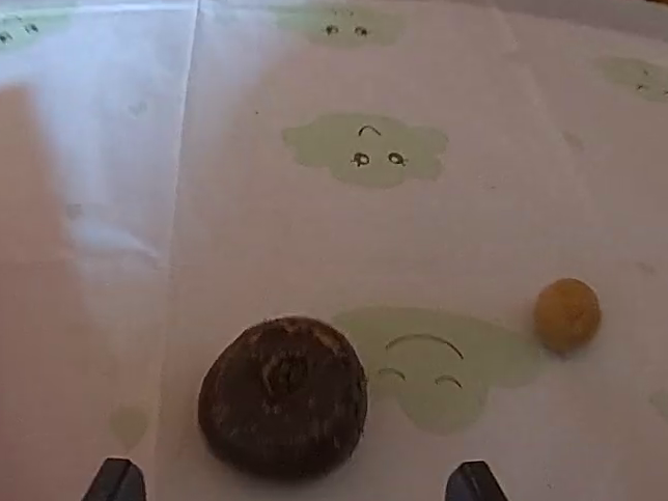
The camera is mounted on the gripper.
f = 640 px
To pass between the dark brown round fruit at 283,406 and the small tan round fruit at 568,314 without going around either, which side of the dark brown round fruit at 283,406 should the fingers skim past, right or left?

right

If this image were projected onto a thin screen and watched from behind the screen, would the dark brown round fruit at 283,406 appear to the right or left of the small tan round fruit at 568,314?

right

